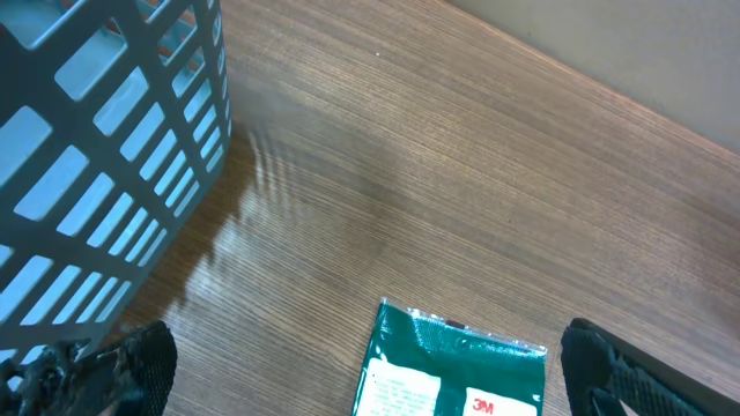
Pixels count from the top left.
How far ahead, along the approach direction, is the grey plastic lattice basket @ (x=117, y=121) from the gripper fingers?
0.073 metres
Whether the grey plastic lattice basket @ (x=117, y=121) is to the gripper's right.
no
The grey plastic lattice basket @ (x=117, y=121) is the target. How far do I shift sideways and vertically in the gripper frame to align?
0.098 metres to the left, 0.039 metres up
